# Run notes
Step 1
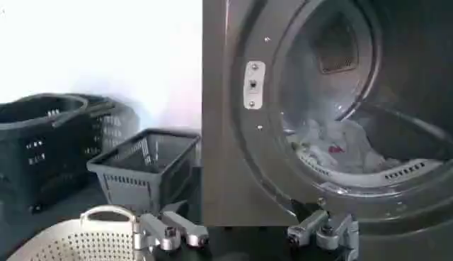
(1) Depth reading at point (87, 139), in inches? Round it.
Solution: 26 in.
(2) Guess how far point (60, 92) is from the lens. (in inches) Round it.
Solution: 29 in.
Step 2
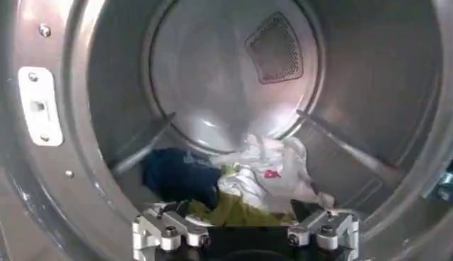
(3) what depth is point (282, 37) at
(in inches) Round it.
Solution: 28 in.
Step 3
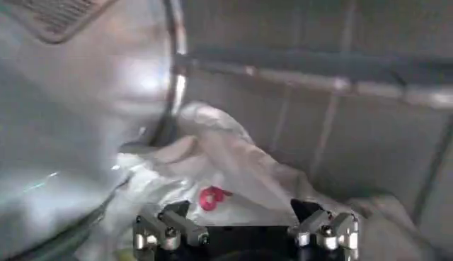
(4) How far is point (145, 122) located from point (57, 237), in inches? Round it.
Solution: 9 in.
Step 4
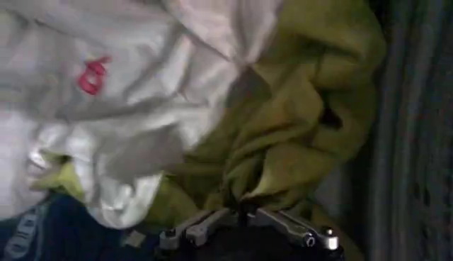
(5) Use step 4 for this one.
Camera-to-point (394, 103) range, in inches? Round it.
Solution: 8 in.
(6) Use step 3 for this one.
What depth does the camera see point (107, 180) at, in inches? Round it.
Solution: 16 in.
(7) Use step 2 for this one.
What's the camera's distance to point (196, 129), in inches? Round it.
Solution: 30 in.
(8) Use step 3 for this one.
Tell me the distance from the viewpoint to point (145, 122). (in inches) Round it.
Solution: 17 in.
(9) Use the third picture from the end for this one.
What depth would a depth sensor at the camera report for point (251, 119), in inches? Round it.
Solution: 31 in.
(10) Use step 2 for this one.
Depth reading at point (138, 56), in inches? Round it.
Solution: 26 in.
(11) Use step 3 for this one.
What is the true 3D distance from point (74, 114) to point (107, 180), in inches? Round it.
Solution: 5 in.
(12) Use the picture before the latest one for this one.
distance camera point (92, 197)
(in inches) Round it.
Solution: 15 in.
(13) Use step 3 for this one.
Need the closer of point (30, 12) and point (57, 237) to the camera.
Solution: Point (30, 12).
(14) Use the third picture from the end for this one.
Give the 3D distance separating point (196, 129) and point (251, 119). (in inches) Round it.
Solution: 7 in.
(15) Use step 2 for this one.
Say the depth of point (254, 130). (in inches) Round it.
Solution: 31 in.
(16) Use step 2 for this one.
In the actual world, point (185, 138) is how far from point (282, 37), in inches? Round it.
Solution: 17 in.
